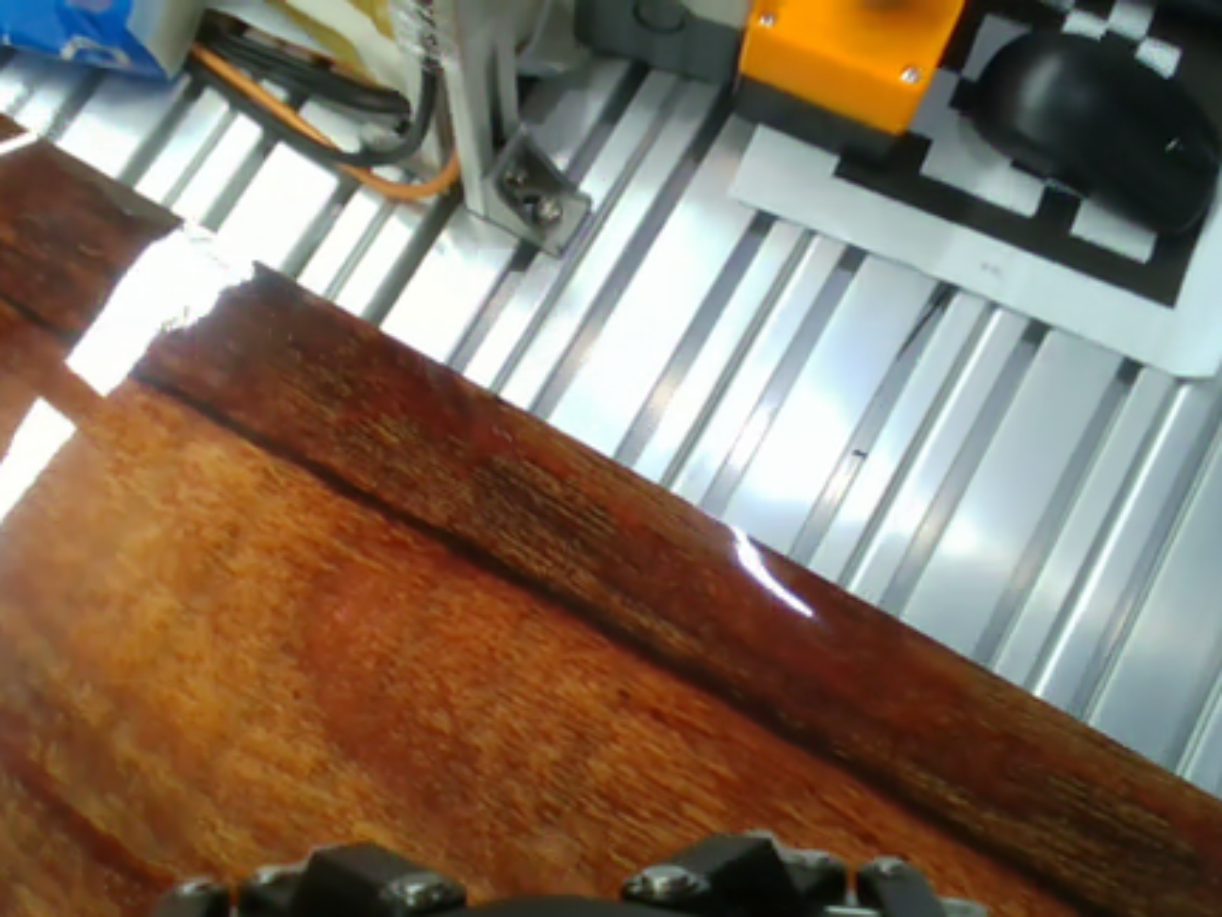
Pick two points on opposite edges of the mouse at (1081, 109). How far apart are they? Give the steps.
Physical size ≈ 10.1 cm
Edges: (989, 63), (1214, 175)
Apparent size = √((1214 - 989)² + (175 - 63)²) = 251 px
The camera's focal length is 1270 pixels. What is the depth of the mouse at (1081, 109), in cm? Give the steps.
Depth = focal length × physical size / apparent size = 1270 × 10.1 / 251 = 51.1 cm
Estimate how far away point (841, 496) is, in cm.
51.1
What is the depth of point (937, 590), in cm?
50.3
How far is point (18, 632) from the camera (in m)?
0.493
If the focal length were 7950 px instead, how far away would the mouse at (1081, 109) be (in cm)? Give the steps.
Depth = focal length × physical size / apparent size = 7950 × 10.1 / 251 = 319.9 cm
